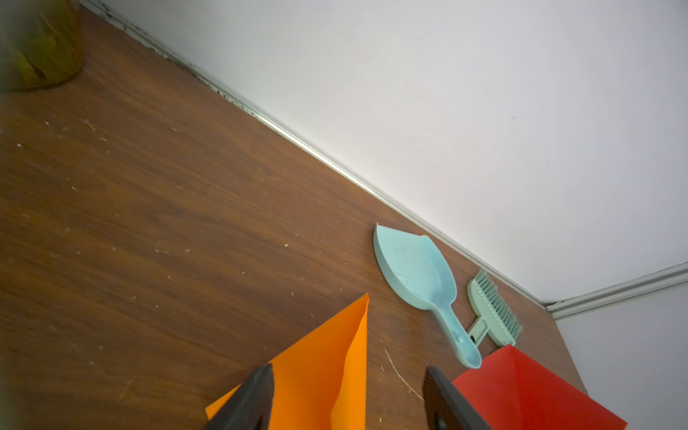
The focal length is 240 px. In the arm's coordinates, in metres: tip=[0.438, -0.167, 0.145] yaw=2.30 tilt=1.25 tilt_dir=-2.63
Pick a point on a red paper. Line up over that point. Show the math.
Red paper: at (519, 396)
Where the gripper would land: (246, 410)
Offset right in the picture ~ 0.374 m
Offset up in the picture ~ 0.039 m
Picture right, in the arm's axes = (cos(yaw), sin(yaw)) = (cos(2.30), sin(2.30)) = (-0.666, 0.746)
Picture up, in the arm's axes = (-sin(yaw), cos(yaw)) = (-0.746, -0.666)
Move = offset right * picture right + offset up * picture up = 0.374 * (-0.666, 0.746) + 0.039 * (-0.746, -0.666) = (-0.278, 0.253) m
Target = tip + move = (0.438, -0.167) + (-0.278, 0.253) = (0.160, 0.086) m
Distance to move = sqrt((-0.278)**2 + 0.253**2) = 0.376 m
Already lined up (within 0.02 m)? 0.376 >= 0.02, so no
